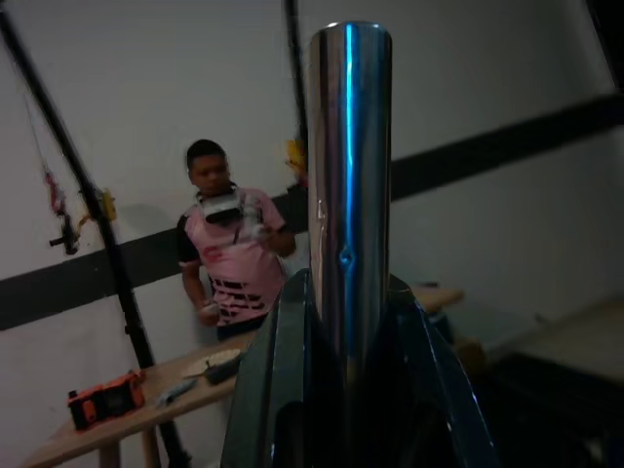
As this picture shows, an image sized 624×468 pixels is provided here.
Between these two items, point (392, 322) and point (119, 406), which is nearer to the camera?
point (392, 322)

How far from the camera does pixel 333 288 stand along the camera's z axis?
0.076 m

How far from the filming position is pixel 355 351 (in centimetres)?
7.5

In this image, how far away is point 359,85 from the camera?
7.4 cm

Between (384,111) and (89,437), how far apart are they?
1.090 metres

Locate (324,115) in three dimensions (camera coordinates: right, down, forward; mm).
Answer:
(2, -23, 76)

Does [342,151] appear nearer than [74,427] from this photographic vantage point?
Yes

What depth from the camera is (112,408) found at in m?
0.938

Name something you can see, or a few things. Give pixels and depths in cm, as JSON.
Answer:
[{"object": "worktop", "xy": [147, 390], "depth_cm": 106.2}, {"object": "person", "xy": [230, 253], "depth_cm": 143.7}]

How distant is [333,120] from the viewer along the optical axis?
0.075m

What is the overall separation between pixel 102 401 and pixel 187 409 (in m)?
0.230

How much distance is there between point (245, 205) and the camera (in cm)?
147.2

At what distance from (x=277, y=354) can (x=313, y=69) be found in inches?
2.20

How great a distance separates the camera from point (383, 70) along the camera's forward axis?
7.6 cm

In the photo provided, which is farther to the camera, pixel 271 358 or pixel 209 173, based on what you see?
pixel 209 173

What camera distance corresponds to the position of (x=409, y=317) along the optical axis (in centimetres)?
7.9

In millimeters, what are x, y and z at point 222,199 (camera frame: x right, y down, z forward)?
(-334, -124, 1432)

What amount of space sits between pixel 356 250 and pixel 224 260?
1409 mm
